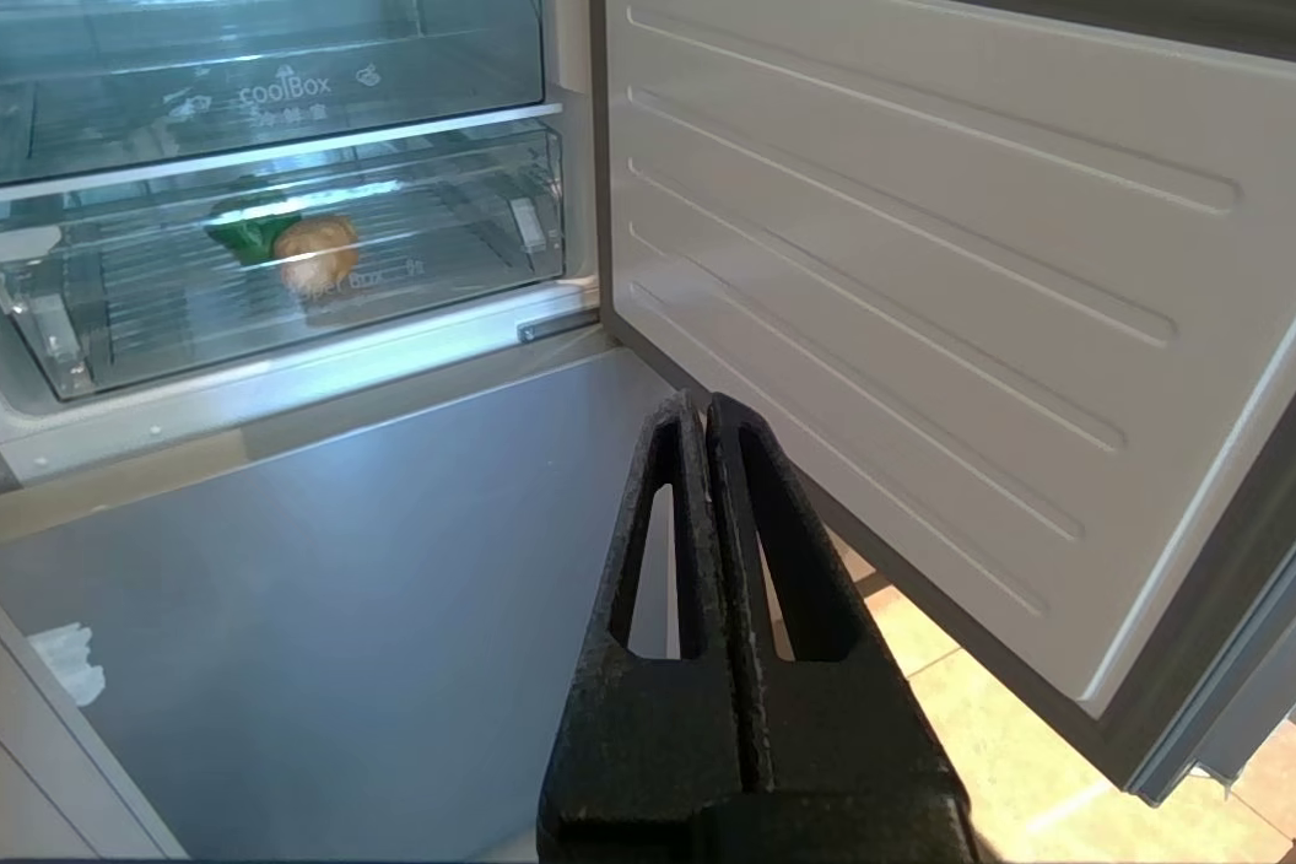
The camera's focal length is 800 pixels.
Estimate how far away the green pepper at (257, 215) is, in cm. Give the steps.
True size ~ 5.9 cm
Opposite edges: (229, 250), (274, 194)
Size in pixels = sqrt((274 - 229)**2 + (250 - 194)**2) = 72 px
Distance from the camera = focal length * true size / size in pixels = 800 * 5.9 / 72 = 65.6 cm
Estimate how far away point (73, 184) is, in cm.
57.5
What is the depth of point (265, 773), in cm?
85.5
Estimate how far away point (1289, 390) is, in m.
0.288
